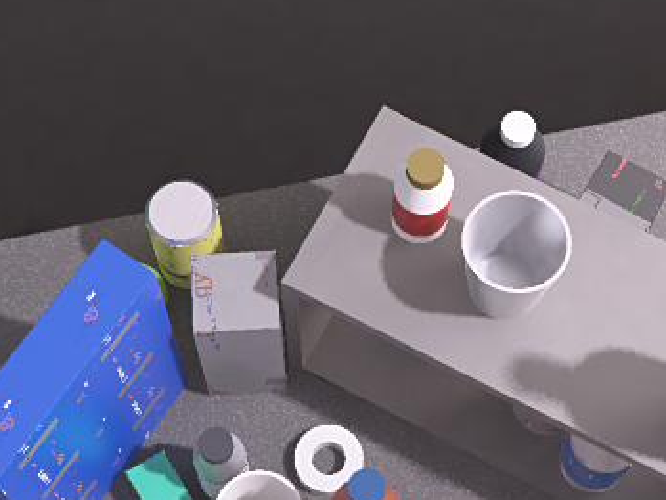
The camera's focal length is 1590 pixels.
The bottle at (219, 460) to the cup at (513, 251), how far in metres? Tell me briefly.
=> Just about 0.30 meters.
Estimate the distance between the camera and the cup at (513, 251). Use metres. Tell me briefly.
=> Looks like 1.30 meters.
At what distance from the camera does the bottle at (219, 460) appear in metres? Answer in a sentence.
=> It's about 1.34 meters away.
Can you measure the surface at (293, 161) to the surface at (580, 234) in metres? Tell me briefly.
=> Estimated: 0.86 meters.
